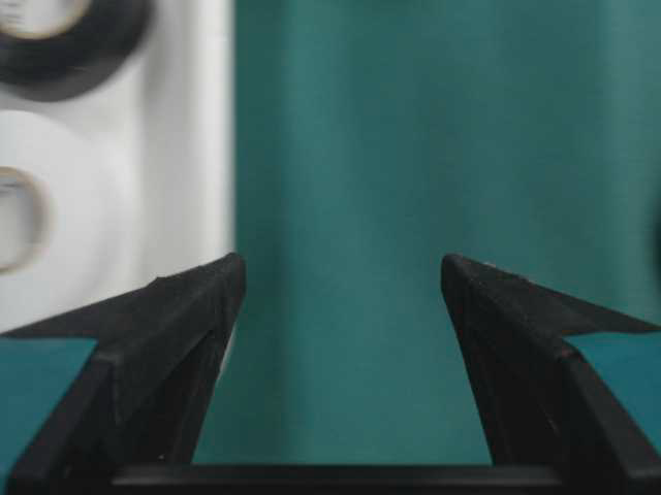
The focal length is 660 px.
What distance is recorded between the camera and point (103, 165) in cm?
23.3

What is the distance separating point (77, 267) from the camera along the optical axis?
0.727 feet

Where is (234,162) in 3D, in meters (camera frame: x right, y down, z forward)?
(-0.030, -0.029, 0.237)

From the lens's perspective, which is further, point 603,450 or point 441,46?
point 441,46

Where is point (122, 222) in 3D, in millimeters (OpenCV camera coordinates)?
(-69, -7, 230)

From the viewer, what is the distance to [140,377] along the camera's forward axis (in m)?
0.101

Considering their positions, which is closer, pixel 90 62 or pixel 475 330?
pixel 475 330

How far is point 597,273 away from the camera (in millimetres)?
225

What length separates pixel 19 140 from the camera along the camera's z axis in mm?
222

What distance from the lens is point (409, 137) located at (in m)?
0.235

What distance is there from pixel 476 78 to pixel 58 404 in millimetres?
191

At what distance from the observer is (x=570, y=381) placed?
0.093 metres

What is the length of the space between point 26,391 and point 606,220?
0.648 ft

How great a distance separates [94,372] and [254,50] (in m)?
0.176

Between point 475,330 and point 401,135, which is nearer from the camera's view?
point 475,330

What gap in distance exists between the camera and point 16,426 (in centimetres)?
8.9

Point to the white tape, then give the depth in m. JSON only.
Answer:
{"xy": [41, 217], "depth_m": 0.221}
